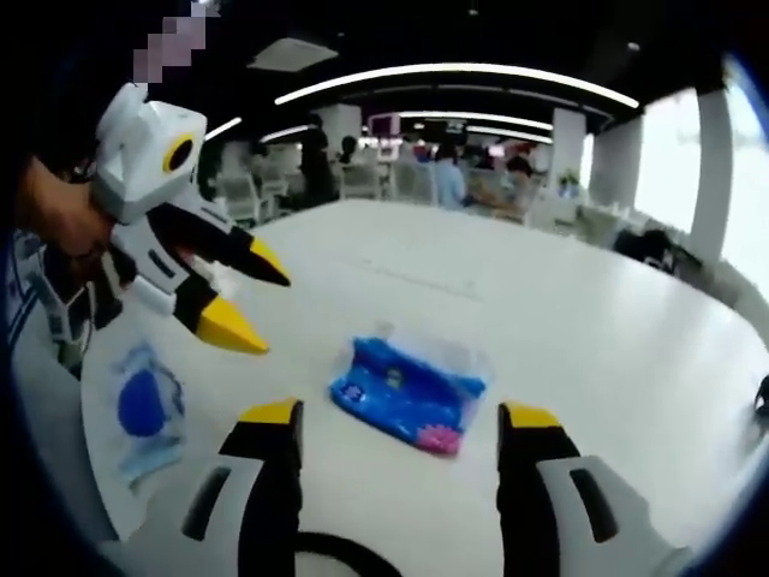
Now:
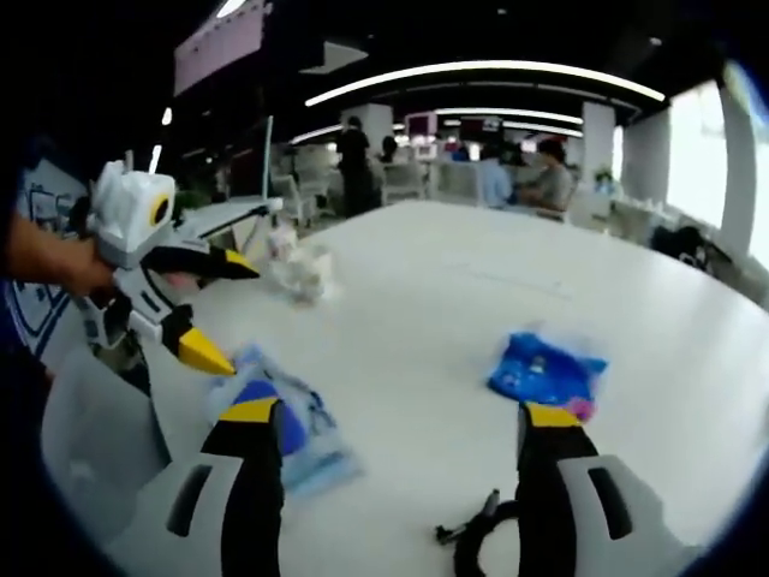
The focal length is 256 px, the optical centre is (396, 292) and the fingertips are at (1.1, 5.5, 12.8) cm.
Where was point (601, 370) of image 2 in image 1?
[477, 393]
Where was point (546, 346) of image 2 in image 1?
[401, 357]
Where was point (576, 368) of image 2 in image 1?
[442, 387]
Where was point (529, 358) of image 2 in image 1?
[382, 370]
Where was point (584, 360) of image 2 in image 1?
[453, 378]
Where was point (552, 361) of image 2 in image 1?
[410, 376]
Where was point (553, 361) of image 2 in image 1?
[411, 376]
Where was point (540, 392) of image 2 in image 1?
[392, 412]
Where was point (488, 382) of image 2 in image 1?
[330, 393]
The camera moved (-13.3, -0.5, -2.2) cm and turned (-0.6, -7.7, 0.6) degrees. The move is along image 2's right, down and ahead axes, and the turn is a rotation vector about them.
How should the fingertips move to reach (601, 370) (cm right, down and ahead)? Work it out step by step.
Match in image 1: (477, 393)
Lens distortion: too large to triangulate
Depth ~ 20.4 cm
Right of the camera ~ 22.6 cm
Down from the camera ~ 8.6 cm
From the fingertips = (right, down, depth) - fingertips = (22.6, 8.6, 20.4) - (1.1, 5.5, 12.8) = (21.5, 3.1, 7.6) cm
Between the fingers? no
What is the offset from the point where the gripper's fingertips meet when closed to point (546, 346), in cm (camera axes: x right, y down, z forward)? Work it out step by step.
Match in image 1: (401, 357)
Lens distortion: too large to triangulate
Depth ~ 24.7 cm
Right of the camera ~ 16.8 cm
Down from the camera ~ 6.1 cm
From the fingertips = (right, down, depth) - fingertips = (16.8, 6.1, 24.7) - (1.1, 5.5, 12.8) = (15.7, 0.6, 11.9) cm
Between the fingers? no
